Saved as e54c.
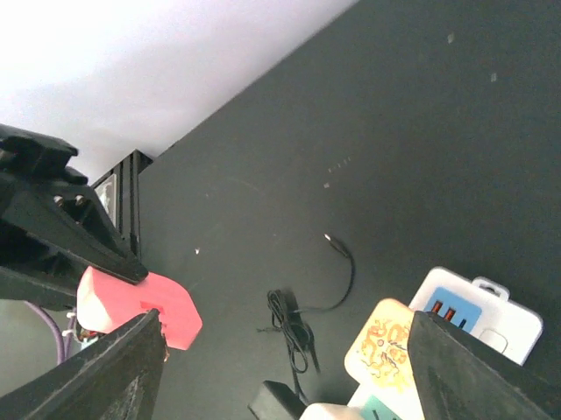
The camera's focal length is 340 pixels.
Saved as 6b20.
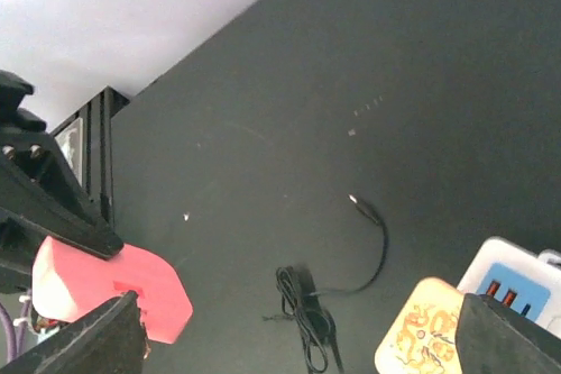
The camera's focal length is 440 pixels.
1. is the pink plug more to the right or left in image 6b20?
left
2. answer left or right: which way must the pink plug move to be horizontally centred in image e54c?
right
